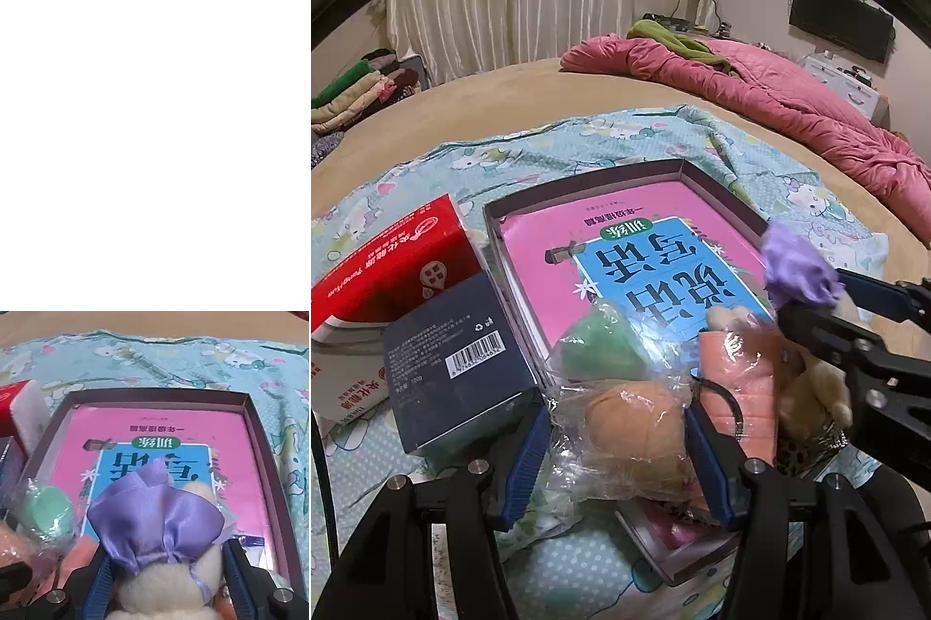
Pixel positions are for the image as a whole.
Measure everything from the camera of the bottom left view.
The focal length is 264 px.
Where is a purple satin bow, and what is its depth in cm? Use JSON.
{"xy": [156, 522], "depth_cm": 10.3}
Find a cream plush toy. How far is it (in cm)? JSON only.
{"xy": [160, 607], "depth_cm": 9.4}
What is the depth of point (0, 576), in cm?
11.1
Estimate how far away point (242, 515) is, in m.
0.227
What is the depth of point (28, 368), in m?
0.441
